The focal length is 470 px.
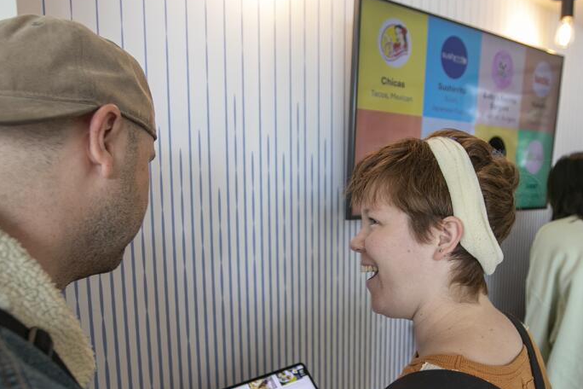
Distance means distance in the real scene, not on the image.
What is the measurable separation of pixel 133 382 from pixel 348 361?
2.57 feet

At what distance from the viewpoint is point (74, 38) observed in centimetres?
58

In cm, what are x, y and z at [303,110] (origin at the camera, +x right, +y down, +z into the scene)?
(4, -25, 148)

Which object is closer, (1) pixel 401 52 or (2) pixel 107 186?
(2) pixel 107 186

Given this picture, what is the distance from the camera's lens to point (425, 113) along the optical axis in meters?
1.70

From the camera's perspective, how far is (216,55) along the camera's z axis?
1.29 meters

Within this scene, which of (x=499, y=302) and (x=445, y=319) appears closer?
(x=445, y=319)

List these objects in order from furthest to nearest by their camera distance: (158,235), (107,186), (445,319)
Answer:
1. (158,235)
2. (445,319)
3. (107,186)

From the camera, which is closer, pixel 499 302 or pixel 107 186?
pixel 107 186

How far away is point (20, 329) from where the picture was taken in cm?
45

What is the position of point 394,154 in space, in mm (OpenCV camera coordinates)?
(186, -68, 839)

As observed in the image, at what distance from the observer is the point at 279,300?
145cm

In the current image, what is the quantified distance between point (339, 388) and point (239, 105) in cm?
103

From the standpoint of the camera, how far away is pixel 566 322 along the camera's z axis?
54.4 inches

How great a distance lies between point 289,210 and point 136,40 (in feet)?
2.03

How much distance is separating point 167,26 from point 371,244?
758 mm

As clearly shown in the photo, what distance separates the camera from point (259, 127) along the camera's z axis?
1.38m

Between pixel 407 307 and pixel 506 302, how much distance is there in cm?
179

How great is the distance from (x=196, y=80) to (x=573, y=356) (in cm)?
139

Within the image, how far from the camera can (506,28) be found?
2.17 metres

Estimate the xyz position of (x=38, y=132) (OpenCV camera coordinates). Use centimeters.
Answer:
(-27, -6, 53)

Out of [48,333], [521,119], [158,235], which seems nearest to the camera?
[48,333]

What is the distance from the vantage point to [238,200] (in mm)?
1348
